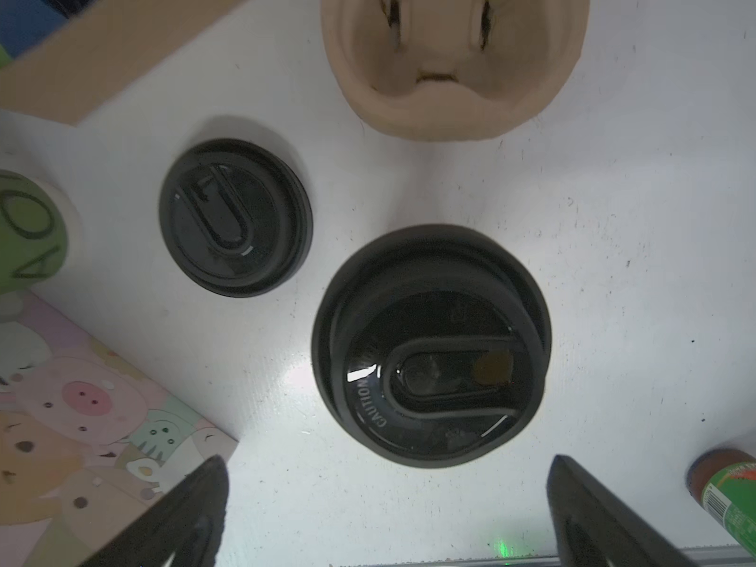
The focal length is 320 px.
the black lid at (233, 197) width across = 3.4 in.
